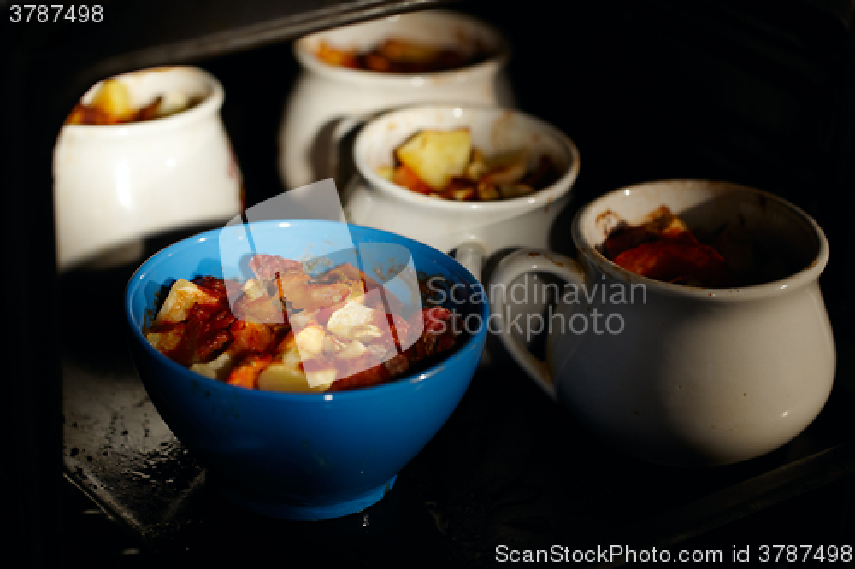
So how far away from us is the white ceramic mug at pixel (681,332) in this picture?
49.2 centimeters.
Given 60 centimeters, is the spot at pixel (371,318) nearer the camera than that? Yes or no?
Yes.
Give me the depth of the blue ceramic bowl at pixel (303,426).
43.8 centimeters.
Could you estimate how far the spot at pixel (823,486) is from the camera?
51.8 centimeters.
how far is it the blue ceramic bowl at pixel (303,426) to the white ceramic mug at pixel (681,332)
16.9 centimeters.
Check whether the distance from the camera to the spot at pixel (736,214) is below 20 centimeters. Yes or no?
No.
What's the depth to the spot at pixel (722,352)?
49.2 centimeters.
